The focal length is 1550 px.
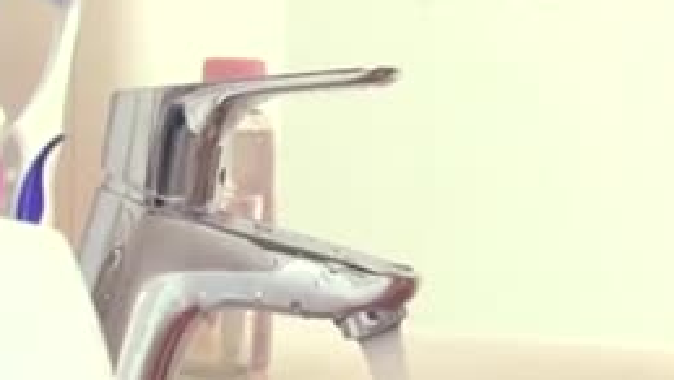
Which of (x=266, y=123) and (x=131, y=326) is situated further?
(x=266, y=123)

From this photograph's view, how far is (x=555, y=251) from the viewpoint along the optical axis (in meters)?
1.11

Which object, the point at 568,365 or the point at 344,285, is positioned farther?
the point at 568,365

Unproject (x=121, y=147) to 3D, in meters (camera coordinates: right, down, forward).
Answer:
(-0.07, -0.01, 0.52)

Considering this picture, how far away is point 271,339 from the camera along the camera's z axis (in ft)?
2.34

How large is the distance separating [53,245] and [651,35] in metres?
0.75

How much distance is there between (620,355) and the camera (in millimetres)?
746

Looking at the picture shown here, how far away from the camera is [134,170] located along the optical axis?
51 cm

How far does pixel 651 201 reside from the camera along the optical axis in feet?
3.61

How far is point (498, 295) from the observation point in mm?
1125

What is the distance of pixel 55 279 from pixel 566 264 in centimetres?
75

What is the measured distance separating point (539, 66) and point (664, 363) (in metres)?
0.40

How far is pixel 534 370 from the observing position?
2.42 feet

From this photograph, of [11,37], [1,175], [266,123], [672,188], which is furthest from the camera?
[672,188]

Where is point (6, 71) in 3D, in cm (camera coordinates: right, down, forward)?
(-13, -4, 60)

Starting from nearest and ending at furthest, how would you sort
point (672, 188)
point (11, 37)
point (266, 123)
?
point (11, 37) → point (266, 123) → point (672, 188)

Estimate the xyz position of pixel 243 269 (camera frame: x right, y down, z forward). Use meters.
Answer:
(-0.03, 0.03, 0.50)

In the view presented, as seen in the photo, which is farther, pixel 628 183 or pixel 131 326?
pixel 628 183

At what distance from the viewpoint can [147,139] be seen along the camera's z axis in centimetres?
51

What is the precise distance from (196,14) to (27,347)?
1.20 feet

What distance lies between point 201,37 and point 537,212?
429mm

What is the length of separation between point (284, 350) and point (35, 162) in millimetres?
295

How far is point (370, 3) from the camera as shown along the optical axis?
1121mm
